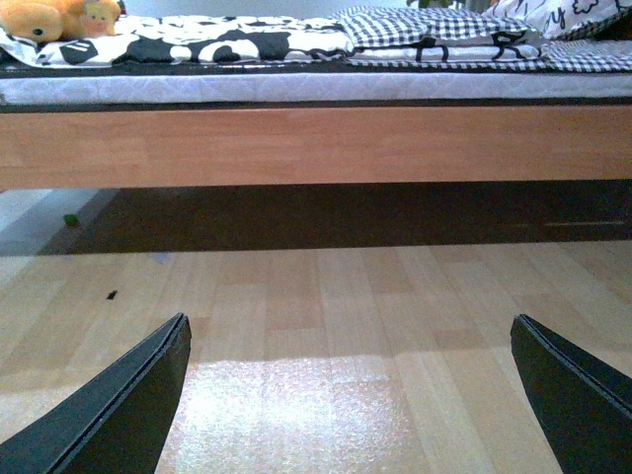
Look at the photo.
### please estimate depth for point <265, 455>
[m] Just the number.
0.631

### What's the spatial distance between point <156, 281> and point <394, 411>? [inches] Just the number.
26.0

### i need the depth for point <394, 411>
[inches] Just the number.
27.6

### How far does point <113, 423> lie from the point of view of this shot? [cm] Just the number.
6.9

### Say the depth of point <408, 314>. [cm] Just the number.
93.4

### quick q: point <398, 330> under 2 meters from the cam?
yep

